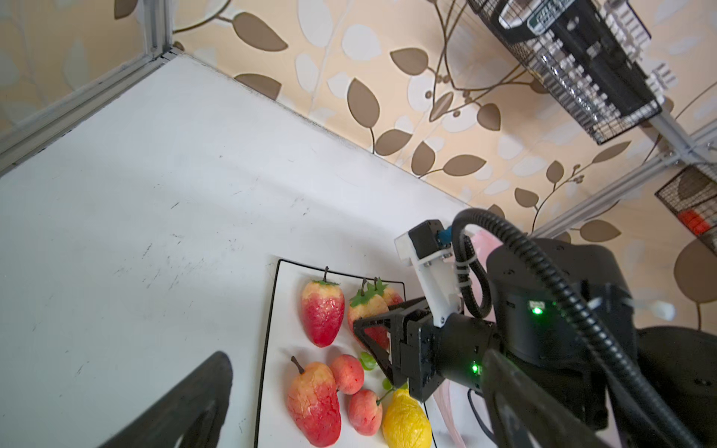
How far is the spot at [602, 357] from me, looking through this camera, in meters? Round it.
Roughly 0.11 m from the viewpoint.
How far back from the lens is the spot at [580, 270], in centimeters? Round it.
The camera is 14 cm from the spot at [580, 270].
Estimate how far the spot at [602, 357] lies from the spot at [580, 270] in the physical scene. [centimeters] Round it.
About 5 cm apart.
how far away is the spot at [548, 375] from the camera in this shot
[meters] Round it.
That's 0.16 m.
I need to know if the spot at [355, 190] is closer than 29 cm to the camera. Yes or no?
No.
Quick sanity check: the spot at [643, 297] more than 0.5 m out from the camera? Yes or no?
Yes.
